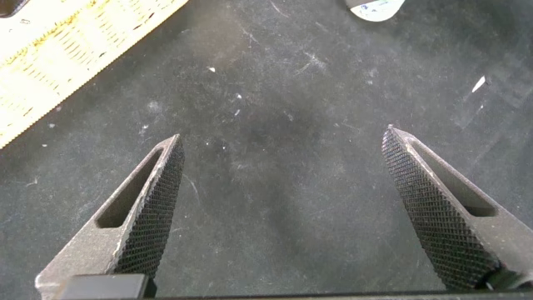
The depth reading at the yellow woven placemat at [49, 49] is 0.194 m.
